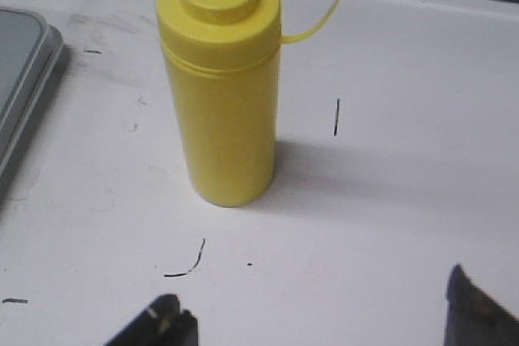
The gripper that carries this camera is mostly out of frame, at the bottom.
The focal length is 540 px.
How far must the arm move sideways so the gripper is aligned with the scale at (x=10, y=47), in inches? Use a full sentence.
The side offset from the fingertips to the scale at (x=10, y=47) works out to 8.7 in left.

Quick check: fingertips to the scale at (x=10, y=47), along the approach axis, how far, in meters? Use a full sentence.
The forward offset of the scale at (x=10, y=47) from the gripper's fingertips along the gripper's axis is 0.303 m.

